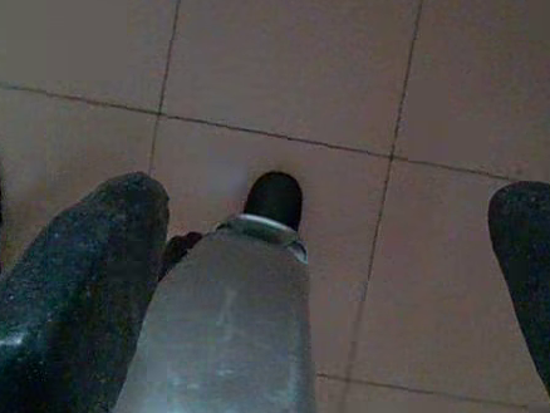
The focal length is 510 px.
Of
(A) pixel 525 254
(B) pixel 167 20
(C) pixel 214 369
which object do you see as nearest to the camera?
(A) pixel 525 254

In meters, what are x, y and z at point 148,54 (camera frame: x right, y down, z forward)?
(-0.156, -0.188, 0.615)

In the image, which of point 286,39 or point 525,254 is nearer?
point 525,254

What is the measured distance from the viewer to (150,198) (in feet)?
0.292

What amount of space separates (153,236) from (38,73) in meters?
0.615

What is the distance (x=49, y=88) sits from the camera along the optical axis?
0.619 m

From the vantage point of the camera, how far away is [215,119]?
0.627 meters

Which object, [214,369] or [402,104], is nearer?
[214,369]

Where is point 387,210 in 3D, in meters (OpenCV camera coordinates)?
(0.144, 0.004, 0.643)

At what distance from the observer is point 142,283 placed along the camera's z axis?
3.35 inches

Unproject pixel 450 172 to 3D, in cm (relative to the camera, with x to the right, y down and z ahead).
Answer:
(22.4, -4.4, 63.7)

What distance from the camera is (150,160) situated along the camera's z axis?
631mm

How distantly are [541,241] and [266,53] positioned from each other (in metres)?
0.573

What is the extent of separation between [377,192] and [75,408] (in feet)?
1.955

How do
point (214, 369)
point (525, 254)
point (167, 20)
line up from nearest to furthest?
point (525, 254)
point (214, 369)
point (167, 20)

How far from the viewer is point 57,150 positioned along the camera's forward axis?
0.628 m

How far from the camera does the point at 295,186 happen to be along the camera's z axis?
2.074 ft

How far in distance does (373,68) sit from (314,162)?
140 mm

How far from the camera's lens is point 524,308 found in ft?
0.285

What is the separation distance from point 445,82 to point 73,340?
24.92 inches

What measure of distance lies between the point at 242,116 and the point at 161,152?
4.39 inches

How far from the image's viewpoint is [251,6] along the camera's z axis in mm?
608
